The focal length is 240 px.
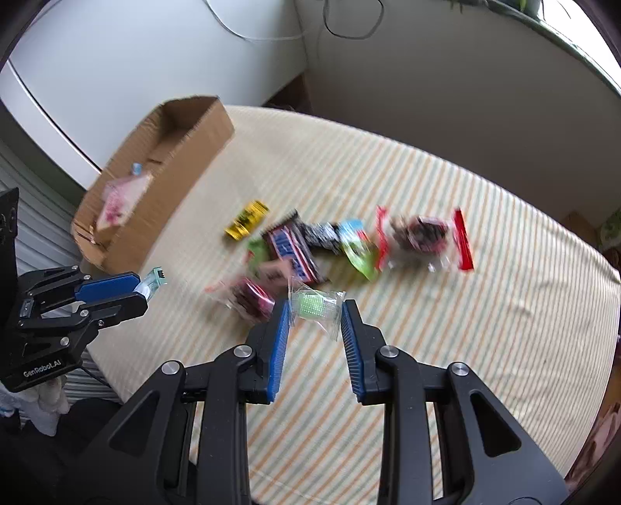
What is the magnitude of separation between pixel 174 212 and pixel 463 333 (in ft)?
1.08

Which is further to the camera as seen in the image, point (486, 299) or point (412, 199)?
point (412, 199)

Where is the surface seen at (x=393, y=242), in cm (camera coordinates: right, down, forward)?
(6.3, -0.1, 17.7)

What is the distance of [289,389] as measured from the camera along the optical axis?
6.33 inches

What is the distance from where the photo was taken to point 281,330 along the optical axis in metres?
0.09

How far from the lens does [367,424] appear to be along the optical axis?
13.9 centimetres

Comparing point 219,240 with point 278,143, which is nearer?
point 219,240

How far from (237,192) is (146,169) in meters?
0.21

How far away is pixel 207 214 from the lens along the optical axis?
0.804 feet

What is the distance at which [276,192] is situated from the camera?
238mm

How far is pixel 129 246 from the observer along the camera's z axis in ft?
0.68

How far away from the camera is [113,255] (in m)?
0.19

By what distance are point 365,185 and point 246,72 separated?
0.44 m

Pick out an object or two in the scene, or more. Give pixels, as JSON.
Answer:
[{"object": "clear-wrapped green candy", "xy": [314, 305]}]

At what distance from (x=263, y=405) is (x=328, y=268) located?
128 mm

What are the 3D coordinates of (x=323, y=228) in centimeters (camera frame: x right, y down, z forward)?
(1.0, -1.4, 20.4)

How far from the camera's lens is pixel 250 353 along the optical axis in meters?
0.08
